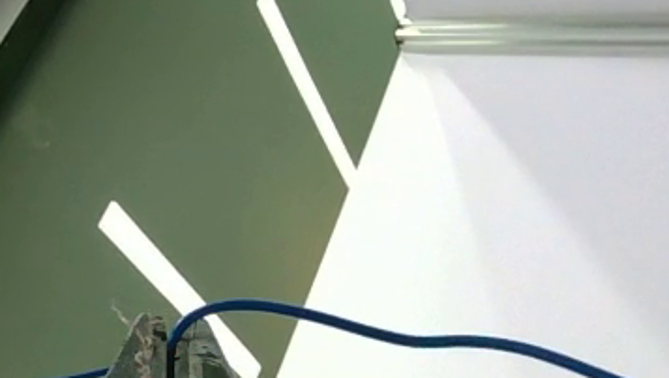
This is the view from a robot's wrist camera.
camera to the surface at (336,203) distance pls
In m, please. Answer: 1.13m
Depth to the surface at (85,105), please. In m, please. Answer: 1.49m
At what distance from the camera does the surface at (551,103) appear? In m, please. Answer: 1.00m
